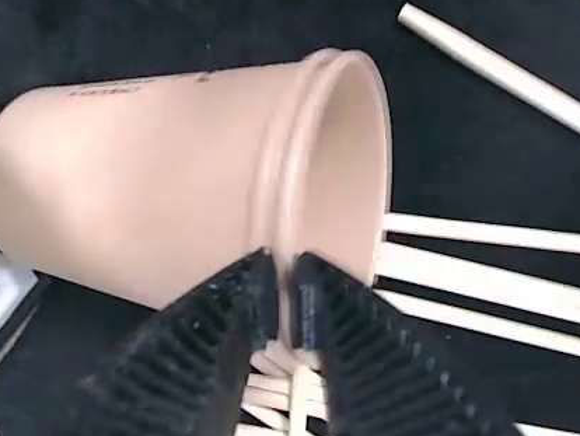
Depth-wise, point [41, 3] or point [451, 386]: which comes first? Answer: point [451, 386]
Depth-wise, point [69, 209] or point [51, 6]: which comes first? Answer: point [69, 209]
Depth-wise, point [222, 401] or point [70, 86]: which comes first? Answer: point [222, 401]
Any idea how far point [41, 3] is from point [222, 401]? Answer: 16 cm
What distance is point [505, 352] from the camera at? Answer: 23 cm
